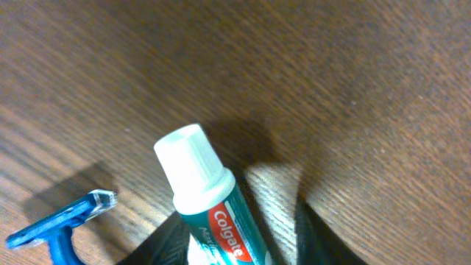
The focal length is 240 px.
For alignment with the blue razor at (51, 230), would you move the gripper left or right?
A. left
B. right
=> A. left
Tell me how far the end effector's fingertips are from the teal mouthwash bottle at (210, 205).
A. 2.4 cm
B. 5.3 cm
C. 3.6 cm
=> A. 2.4 cm
